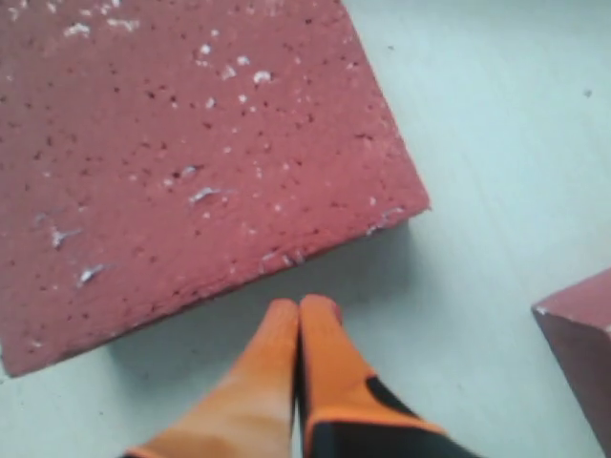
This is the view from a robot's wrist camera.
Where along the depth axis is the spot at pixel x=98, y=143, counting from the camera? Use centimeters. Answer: 11.8
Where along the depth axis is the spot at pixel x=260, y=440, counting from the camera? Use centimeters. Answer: 6.2
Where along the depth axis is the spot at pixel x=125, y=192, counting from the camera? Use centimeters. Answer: 11.7
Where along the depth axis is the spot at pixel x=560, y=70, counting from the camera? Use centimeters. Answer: 16.4
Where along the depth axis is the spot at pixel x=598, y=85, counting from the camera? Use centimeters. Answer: 16.3
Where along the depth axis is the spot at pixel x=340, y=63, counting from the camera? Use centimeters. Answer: 11.6
